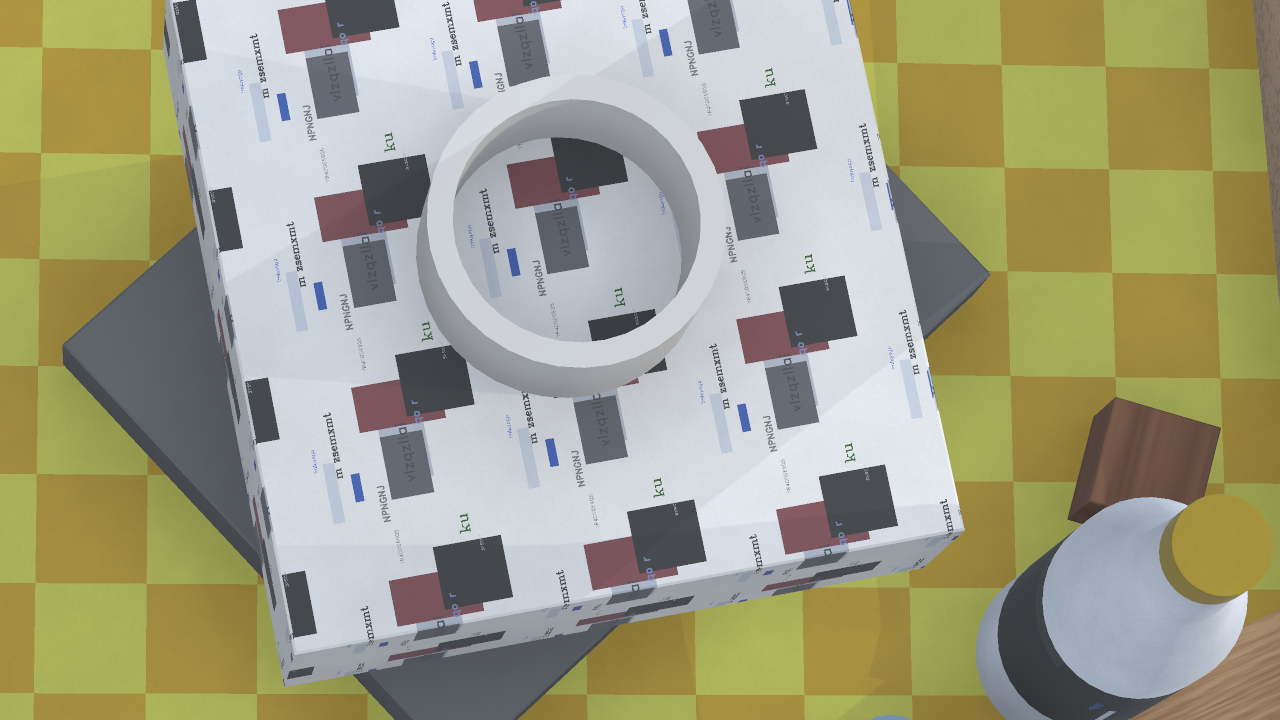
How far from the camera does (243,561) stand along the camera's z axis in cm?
157.8

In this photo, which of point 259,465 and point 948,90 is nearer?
point 259,465

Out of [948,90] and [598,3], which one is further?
[948,90]

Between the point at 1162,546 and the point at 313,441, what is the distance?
0.27 m

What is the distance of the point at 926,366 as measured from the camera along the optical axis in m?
1.50

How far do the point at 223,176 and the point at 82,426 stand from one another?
134 mm

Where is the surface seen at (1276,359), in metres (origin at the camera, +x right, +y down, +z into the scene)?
(0.218, 0.000, 1.632)

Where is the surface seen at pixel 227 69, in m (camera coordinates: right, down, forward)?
(-0.130, -0.091, 1.495)

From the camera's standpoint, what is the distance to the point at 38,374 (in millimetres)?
1582

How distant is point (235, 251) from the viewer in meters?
1.48

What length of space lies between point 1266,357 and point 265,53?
14.63 inches

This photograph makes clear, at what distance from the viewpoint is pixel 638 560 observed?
147.9 centimetres

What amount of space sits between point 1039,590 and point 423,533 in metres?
0.20

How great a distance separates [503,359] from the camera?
1.45 m

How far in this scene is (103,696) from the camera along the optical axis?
1.56 meters

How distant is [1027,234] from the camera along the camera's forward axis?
1631 millimetres
